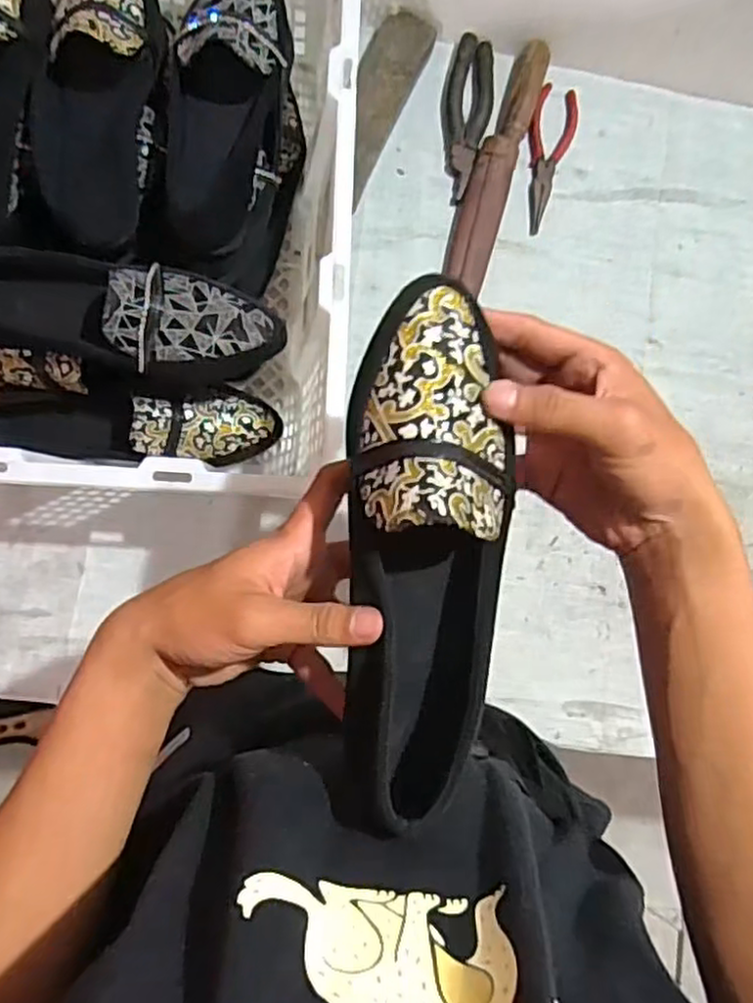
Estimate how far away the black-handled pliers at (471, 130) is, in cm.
70.2
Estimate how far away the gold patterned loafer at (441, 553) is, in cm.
32.2
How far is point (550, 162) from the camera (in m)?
0.71
